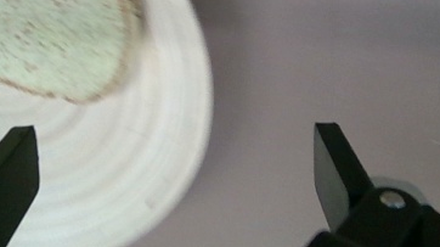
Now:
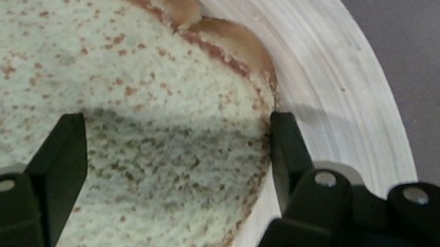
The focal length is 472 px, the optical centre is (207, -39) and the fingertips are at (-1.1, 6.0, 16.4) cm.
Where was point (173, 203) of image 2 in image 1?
[85, 63]
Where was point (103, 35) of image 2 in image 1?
out of view
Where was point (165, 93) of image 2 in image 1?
[76, 4]
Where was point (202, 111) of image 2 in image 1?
[95, 13]
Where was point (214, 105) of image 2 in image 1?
[101, 10]
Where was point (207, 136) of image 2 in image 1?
[99, 27]
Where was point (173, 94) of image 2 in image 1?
[80, 4]
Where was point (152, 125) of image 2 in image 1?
[71, 22]
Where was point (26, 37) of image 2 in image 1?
out of view
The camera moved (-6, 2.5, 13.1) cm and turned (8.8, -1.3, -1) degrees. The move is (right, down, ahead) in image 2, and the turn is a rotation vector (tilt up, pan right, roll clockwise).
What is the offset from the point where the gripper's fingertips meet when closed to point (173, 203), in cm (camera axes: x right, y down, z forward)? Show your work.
In image 1: (85, 63)
Lens distortion: small
With the camera's turn undone = (85, 63) rotated by (-8.8, 1.3, 1) degrees = (89, 139)
Parallax in x = 89 - 173 = -84 px
Pixels from centre = 89 - 207 = -118 px
Depth = (focal length * move right - pixels from centre * move ahead) / parallax = (472 * (-6) - (-118) * 13.1) / (-84) = (-2832 - (-1545.8)) / (-84) = -1286.2 / (-84) = 15.3 cm
Right of the camera = (x - centre x) * depth / focal length = (173 - 207) * 15.3 / 472 = -1.1 cm
Down from the camera = (y - centre y) * depth / focal length = (203 - (-39)) * 15.3 / 472 = 7.8 cm
From the fingertips = (right, down, depth) - fingertips = (-1.1, 7.8, 15.3) - (-1.1, 6.0, 16.4) = (0.0, 1.8, -1.1) cm
Would the fingertips close on that exact spot? maybe
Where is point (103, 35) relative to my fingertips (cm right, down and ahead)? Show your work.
In image 1: out of view, so can't triangulate
Estimated depth ~ 14.5 cm
Right of the camera = (x - centre x) * depth / focal length = (103 - 207) * 14.5 / 472 = -3.2 cm
Down from the camera = (y - centre y) * depth / focal length = (35 - (-39)) * 14.5 / 472 = 2.3 cm
From the fingertips = (right, down, depth) - fingertips = (-3.2, 2.3, 14.5) - (-1.1, 6.0, 16.4) = (-2.1, -3.7, -1.9) cm
Would the fingertips close on that exact spot? no
